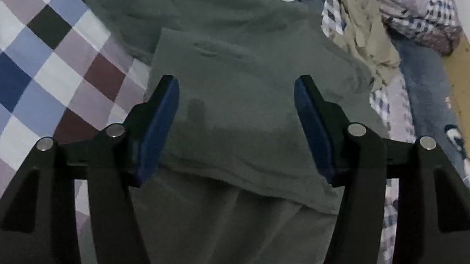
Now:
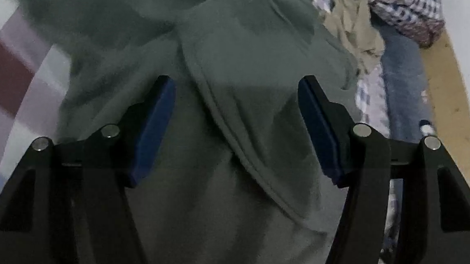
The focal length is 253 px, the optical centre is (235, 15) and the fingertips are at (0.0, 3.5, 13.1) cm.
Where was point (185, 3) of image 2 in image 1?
[223, 30]
